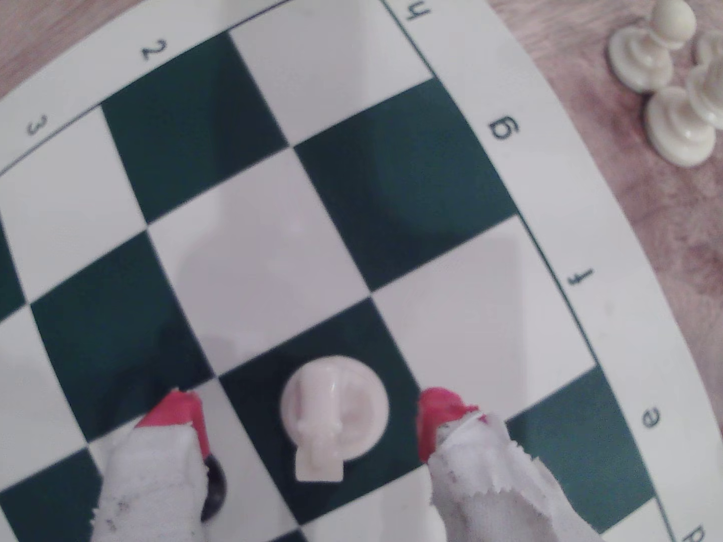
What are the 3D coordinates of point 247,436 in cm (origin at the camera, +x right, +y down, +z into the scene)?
(-2.4, 3.5, 12.5)

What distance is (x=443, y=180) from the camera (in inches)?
5.21

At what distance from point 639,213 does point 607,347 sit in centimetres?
3.3

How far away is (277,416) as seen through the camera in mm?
125

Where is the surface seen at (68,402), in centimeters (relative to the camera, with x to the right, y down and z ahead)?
(-6.8, 3.0, 12.6)

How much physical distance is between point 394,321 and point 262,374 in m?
0.030

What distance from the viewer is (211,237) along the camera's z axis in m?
0.131

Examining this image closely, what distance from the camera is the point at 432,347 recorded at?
127 mm

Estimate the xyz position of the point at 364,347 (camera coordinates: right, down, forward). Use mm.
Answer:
(1, 16, 127)

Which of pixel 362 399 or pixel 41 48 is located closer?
pixel 362 399

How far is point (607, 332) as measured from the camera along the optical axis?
0.127m

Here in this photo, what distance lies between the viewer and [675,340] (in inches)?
4.97

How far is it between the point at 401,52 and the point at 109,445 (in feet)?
0.371

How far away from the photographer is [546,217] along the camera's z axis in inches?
5.15

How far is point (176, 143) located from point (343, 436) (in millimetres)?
75

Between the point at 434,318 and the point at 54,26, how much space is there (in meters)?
0.132

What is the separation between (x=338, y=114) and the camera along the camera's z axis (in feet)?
0.444

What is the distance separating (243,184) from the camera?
133mm

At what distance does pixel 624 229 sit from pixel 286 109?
0.268 feet
